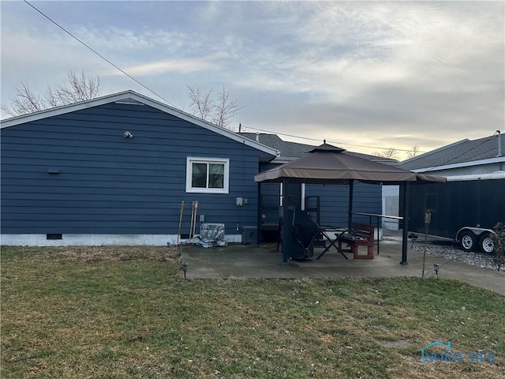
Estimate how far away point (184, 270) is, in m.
5.043
